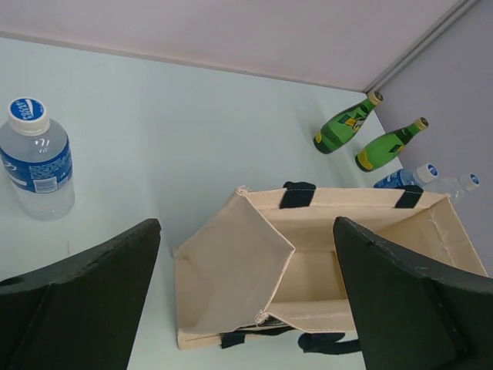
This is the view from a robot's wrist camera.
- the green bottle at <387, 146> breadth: 5.9 centimeters
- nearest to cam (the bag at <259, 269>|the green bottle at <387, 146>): the bag
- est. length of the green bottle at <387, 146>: 18.8 centimeters
